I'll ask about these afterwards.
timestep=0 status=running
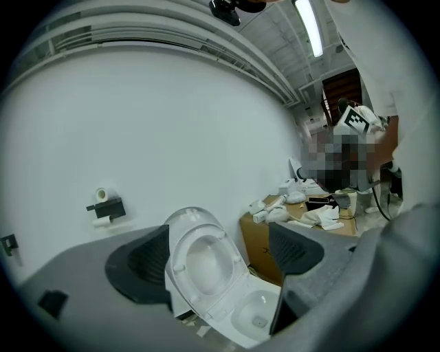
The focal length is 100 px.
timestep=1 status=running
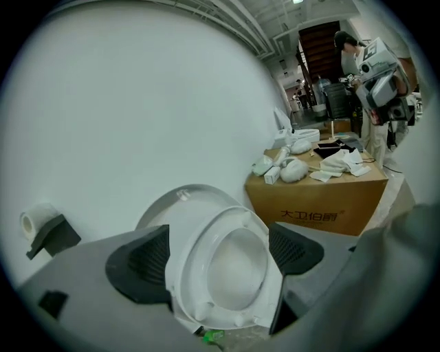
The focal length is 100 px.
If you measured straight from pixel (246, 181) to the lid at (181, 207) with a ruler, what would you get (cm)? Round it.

It's about 53 cm.

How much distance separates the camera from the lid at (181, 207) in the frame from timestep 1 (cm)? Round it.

24 cm from the camera.

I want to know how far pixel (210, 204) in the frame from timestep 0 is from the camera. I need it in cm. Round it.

About 74 cm.

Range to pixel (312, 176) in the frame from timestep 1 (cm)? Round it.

Roughly 43 cm.

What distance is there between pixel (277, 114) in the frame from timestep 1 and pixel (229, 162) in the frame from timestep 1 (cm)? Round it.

Best guess: 162 cm.

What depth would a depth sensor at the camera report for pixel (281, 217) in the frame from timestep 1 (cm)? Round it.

Its depth is about 63 cm.

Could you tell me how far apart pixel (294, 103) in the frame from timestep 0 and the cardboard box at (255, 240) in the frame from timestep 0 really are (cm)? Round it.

Estimated: 375 cm.

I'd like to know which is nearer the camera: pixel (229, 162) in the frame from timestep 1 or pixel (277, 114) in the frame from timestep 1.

I'd say pixel (229, 162) in the frame from timestep 1.

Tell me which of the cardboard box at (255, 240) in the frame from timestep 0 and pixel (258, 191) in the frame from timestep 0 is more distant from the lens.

Pixel (258, 191) in the frame from timestep 0 is farther.

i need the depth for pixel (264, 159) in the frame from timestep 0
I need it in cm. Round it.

125 cm, roughly.

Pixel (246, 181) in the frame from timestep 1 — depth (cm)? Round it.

The camera is 70 cm from pixel (246, 181) in the frame from timestep 1.

